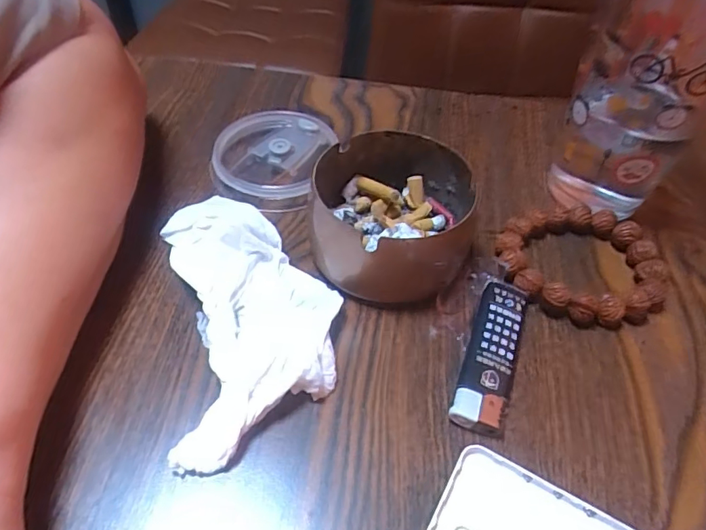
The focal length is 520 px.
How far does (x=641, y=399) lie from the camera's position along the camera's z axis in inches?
9.64

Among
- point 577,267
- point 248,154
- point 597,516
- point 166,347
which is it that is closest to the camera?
point 597,516

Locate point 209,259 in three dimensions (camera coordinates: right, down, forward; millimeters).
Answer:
(-73, -3, 265)

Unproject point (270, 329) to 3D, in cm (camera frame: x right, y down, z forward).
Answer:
(-3.9, 3.0, 24.5)

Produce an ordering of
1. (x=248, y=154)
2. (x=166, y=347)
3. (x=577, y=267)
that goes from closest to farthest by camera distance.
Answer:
(x=166, y=347) < (x=577, y=267) < (x=248, y=154)

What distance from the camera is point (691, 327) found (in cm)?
27.4

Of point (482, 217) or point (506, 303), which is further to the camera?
point (482, 217)

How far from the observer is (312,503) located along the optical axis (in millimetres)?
206

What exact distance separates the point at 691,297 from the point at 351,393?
19.6cm

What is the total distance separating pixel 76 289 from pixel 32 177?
52mm

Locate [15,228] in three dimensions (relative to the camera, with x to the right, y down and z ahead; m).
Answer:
(-0.137, -0.015, 0.212)

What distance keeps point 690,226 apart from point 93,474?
352 mm

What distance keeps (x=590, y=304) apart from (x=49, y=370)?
246 millimetres

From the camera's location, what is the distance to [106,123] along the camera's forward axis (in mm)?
251

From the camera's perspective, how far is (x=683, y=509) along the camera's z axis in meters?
0.21

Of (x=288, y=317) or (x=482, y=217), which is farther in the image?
(x=482, y=217)

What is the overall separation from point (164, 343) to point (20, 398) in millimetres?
71

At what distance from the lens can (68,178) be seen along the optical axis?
0.765 ft

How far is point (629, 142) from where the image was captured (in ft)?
0.91

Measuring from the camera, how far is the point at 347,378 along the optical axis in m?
0.24

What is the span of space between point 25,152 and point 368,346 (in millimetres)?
177

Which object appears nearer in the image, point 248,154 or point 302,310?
point 302,310

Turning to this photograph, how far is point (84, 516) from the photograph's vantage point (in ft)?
0.66
